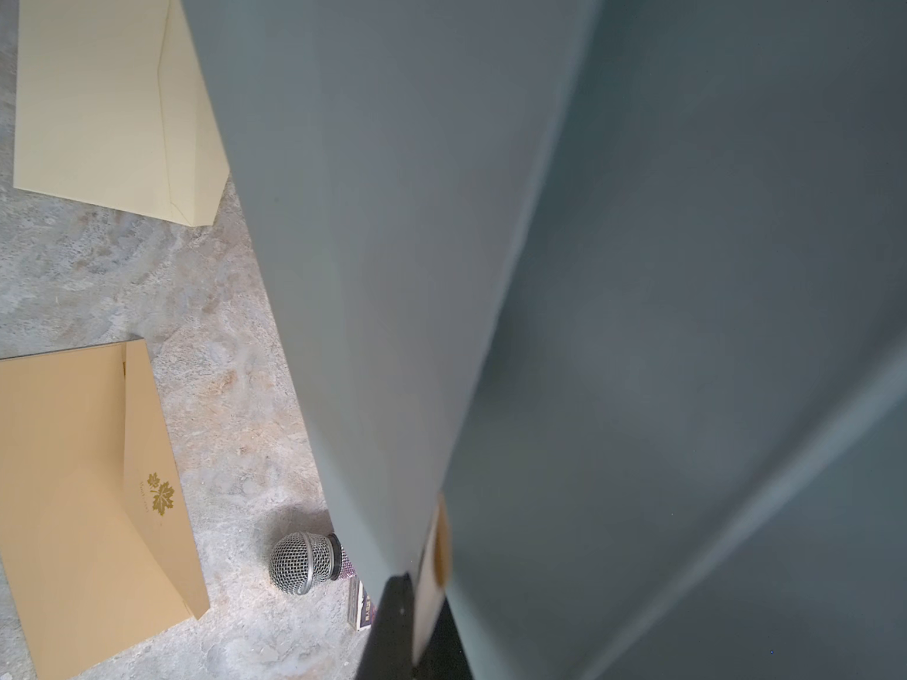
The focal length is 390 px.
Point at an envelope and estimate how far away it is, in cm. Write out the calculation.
Position in the image: (61, 418)
Endpoints: (43, 354), (129, 646)
Span in pixels = √((129 - 43)² + (646 - 354)²) = 304 px
Real span ≈ 21.7 cm
Distance from the camera = focal length · real span / span in pixels = 390 · 21.7 / 304 = 27.8 cm
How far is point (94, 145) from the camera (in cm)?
29.0
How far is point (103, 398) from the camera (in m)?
0.294
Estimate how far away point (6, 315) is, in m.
0.264
